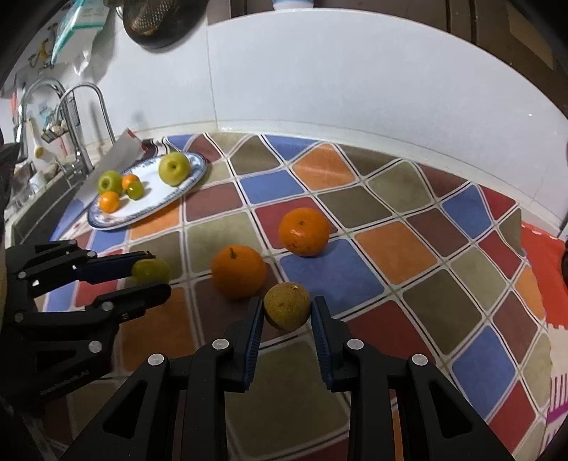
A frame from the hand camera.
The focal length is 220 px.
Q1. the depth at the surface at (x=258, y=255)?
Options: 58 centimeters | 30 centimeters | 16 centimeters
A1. 16 centimeters

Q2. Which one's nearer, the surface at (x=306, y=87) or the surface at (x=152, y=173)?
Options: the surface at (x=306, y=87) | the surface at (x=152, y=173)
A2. the surface at (x=306, y=87)

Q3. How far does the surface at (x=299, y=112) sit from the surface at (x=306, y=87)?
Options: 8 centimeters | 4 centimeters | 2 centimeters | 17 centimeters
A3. 4 centimeters

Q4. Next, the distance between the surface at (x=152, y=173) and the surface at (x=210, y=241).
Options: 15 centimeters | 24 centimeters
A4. 24 centimeters

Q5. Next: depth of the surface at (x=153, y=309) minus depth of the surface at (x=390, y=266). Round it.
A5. -3 centimeters

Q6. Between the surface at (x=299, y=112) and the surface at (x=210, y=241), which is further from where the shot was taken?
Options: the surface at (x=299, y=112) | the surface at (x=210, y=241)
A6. the surface at (x=299, y=112)

